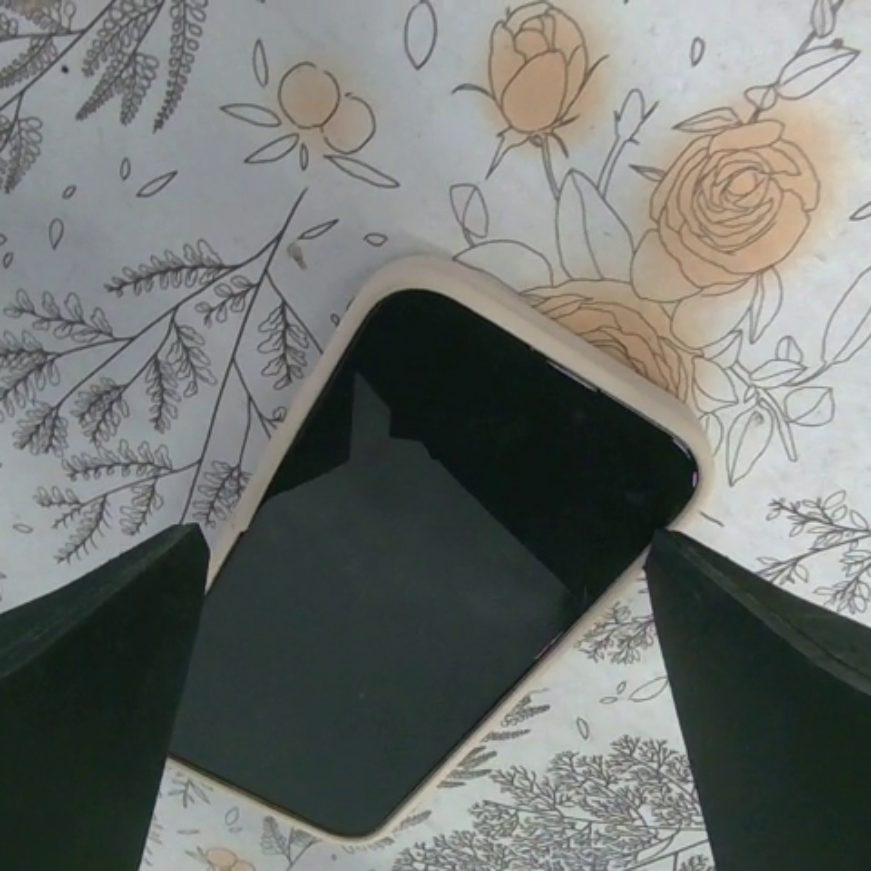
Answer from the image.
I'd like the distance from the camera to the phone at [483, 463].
Approx. 14.8 cm
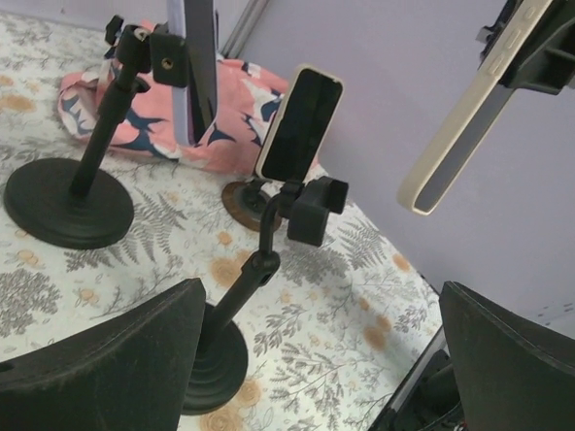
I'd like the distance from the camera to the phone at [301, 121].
Approx. 52.4 cm
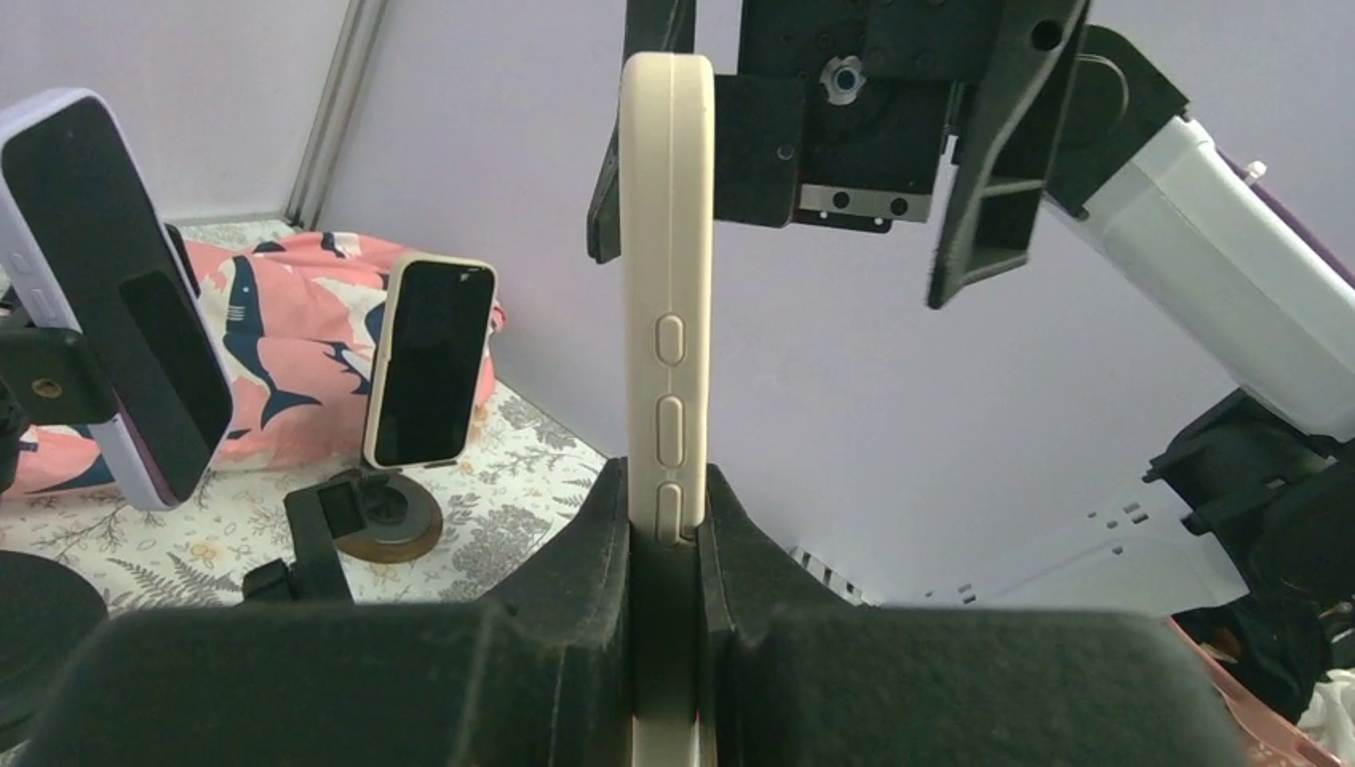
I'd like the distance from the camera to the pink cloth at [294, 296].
Approx. 55.6 cm
